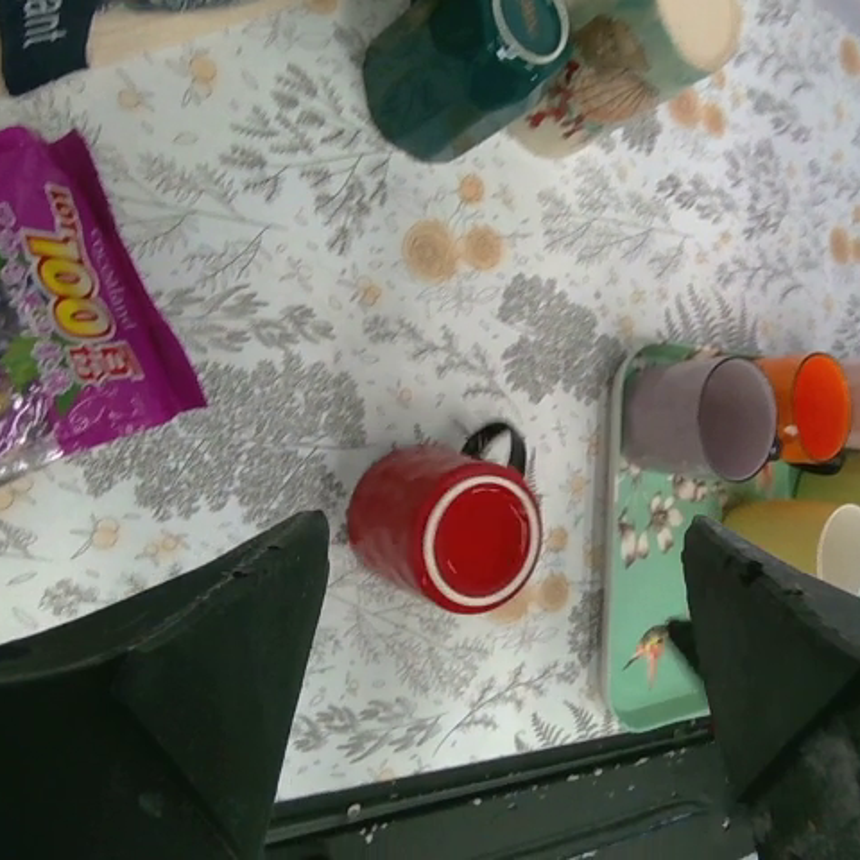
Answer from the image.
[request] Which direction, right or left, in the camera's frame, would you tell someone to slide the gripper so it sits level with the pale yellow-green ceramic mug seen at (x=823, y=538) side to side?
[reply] right
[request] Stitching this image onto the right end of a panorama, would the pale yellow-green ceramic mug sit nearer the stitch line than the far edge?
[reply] no
